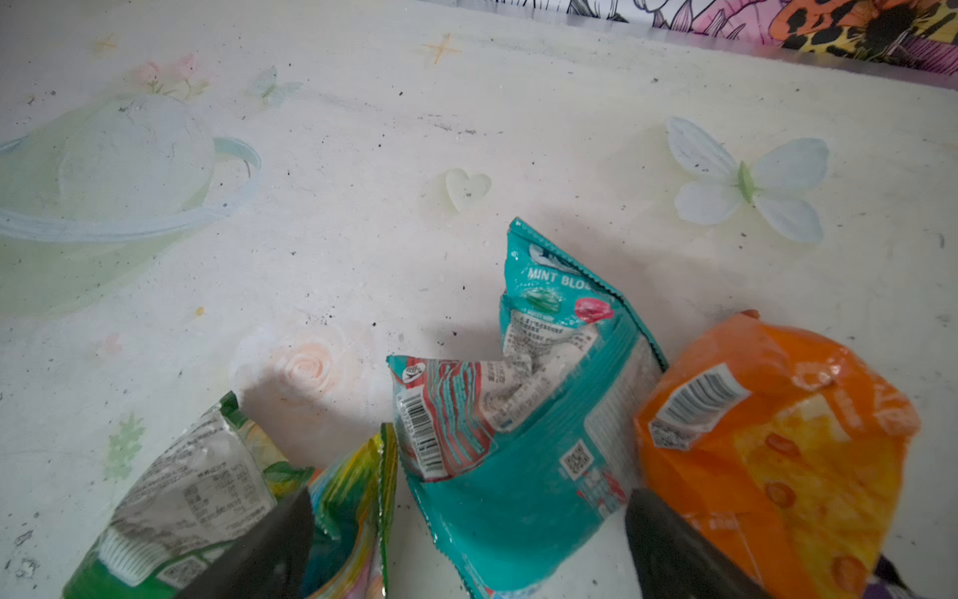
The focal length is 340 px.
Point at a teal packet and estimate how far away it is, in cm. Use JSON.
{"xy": [517, 444], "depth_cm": 12.6}
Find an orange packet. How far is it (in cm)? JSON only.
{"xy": [773, 429], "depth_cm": 12.7}
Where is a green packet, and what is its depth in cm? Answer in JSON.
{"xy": [217, 481], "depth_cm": 14.6}
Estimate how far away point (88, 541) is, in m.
0.18
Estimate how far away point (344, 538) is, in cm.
12.3
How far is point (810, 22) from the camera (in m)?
0.26
